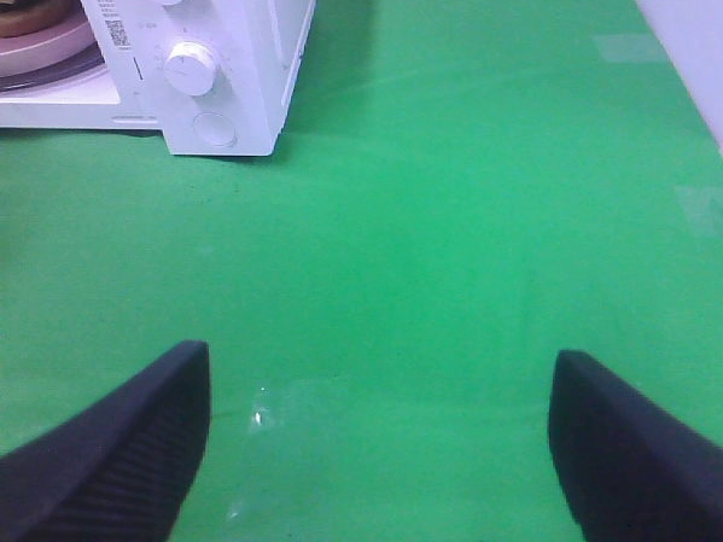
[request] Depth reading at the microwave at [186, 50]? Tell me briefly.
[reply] The depth of the microwave is 44.4 centimeters.
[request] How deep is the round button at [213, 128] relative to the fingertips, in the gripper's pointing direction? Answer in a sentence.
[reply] Ignoring sideways offset, the round button at [213, 128] is ahead of the fingertips along the tool axis by 40.4 centimeters.
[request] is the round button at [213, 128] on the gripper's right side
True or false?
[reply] false
